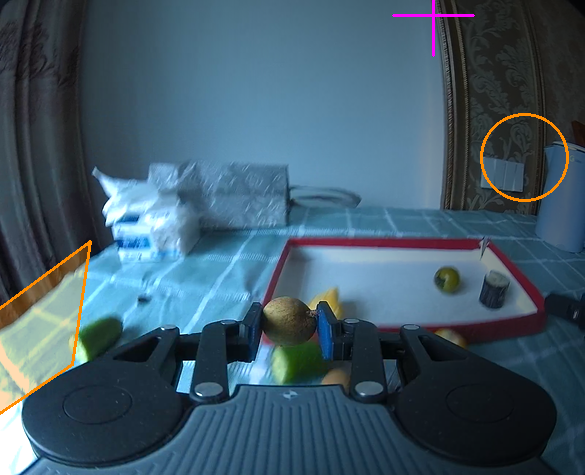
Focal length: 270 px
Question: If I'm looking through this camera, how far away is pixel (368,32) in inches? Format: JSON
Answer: {"estimate_in": 23.2}

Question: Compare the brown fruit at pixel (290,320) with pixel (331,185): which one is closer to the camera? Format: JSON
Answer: {"estimate": "brown fruit at pixel (290,320)"}

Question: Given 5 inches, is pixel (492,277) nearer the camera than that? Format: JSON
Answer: {"estimate": false}

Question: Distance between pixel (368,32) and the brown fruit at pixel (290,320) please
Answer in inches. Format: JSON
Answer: {"estimate_in": 32.5}

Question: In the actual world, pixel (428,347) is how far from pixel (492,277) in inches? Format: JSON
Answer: {"estimate_in": 10.2}

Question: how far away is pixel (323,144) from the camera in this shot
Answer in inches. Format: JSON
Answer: {"estimate_in": 29.4}

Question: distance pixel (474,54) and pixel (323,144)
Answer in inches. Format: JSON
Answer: {"estimate_in": 21.8}

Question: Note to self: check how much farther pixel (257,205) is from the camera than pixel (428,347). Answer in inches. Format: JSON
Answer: {"estimate_in": 17.1}

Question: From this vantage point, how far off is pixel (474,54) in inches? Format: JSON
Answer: {"estimate_in": 19.6}

